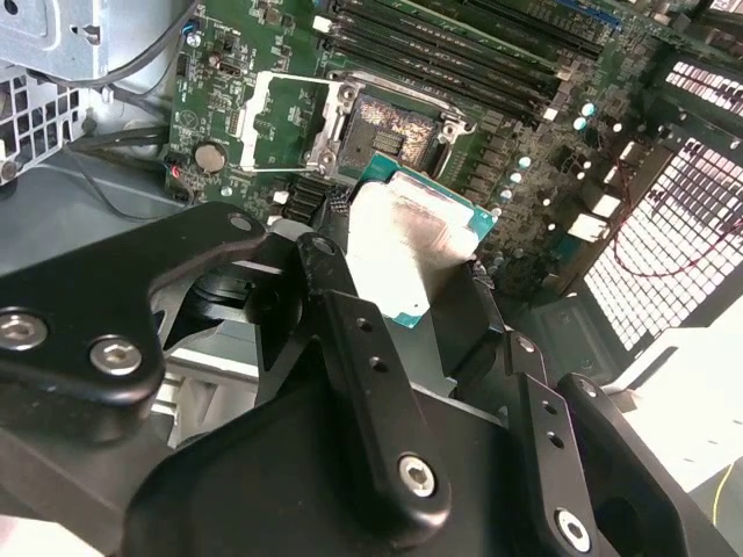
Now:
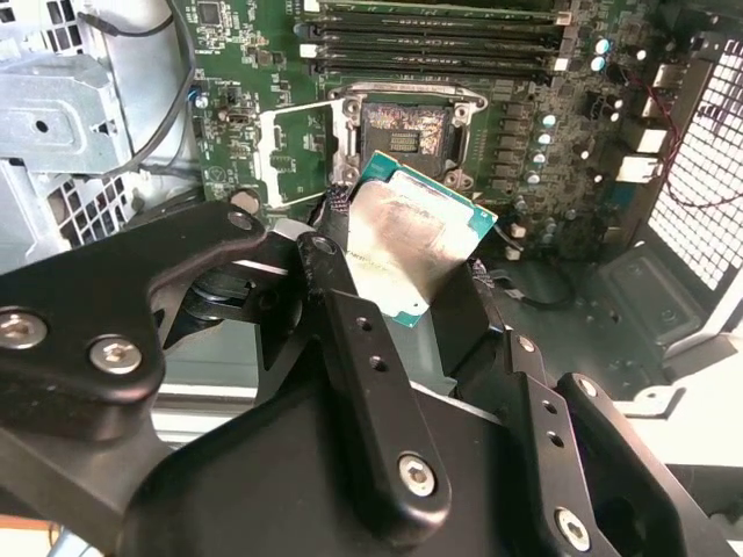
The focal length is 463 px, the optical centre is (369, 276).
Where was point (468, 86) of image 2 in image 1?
[462, 108]
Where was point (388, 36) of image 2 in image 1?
[402, 36]
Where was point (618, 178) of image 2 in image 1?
[569, 231]
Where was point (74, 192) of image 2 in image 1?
[24, 91]
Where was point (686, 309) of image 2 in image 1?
[602, 362]
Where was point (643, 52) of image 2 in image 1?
[620, 126]
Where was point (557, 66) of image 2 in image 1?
[546, 115]
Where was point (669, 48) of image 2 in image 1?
[640, 129]
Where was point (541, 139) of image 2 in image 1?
[512, 177]
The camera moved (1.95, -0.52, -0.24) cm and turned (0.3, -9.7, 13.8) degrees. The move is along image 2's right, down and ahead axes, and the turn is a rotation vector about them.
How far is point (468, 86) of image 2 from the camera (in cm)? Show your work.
Match in image 1: (462, 108)
Lens distortion: small
With the camera's turn undone = (462, 108) rotated by (-0.3, 9.7, -13.8) degrees = (501, 76)
Disparity in x = 501 - 468 = 33 px
Pixels from centre = 501 - 369 = 132 px
Depth = (focal length * move right - pixels from centre * move ahead) / disparity = (463 * 1.95 - 132 * (-0.24)) / 33 = (902.85 - (-31.68)) / 33 = 934.53 / 33 = 28.3 cm
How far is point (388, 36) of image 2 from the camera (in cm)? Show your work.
Match in image 1: (402, 36)
Lens distortion: small
With the camera's turn undone = (402, 36) rotated by (-0.3, 9.7, -13.8) degrees = (422, 25)
Disparity in x = 422 - 388 = 34 px
Pixels from centre = 422 - 369 = 53 px
Depth = (focal length * move right - pixels from centre * move ahead) / disparity = (463 * 1.95 - 53 * (-0.24)) / 34 = (902.85 - (-12.72)) / 34 = 915.57 / 34 = 26.9 cm
